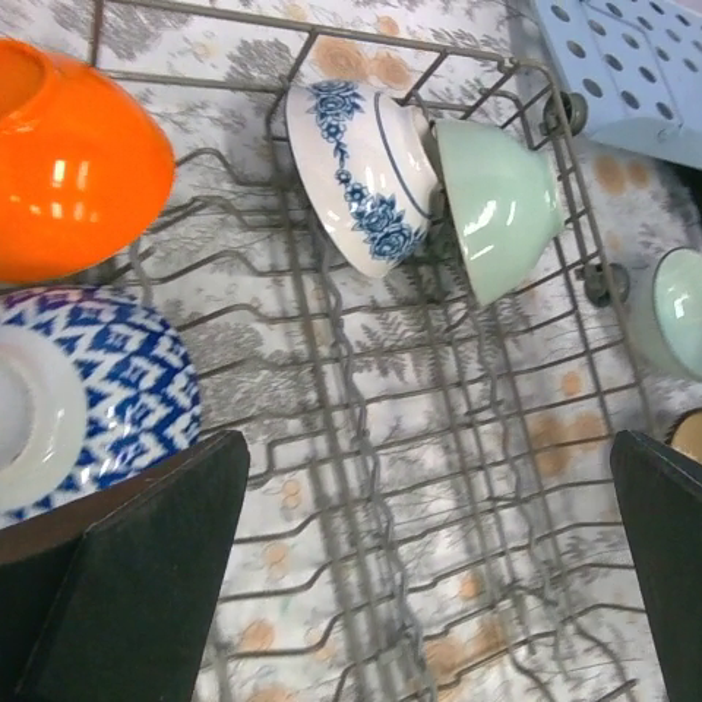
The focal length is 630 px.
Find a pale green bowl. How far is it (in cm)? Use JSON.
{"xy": [496, 176], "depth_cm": 35.3}
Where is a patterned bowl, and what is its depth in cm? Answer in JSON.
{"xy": [53, 408], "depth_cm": 22.6}
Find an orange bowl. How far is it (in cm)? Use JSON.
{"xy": [31, 152], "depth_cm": 25.2}
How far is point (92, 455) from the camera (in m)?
0.233
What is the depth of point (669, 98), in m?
0.549
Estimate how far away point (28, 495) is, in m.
0.229
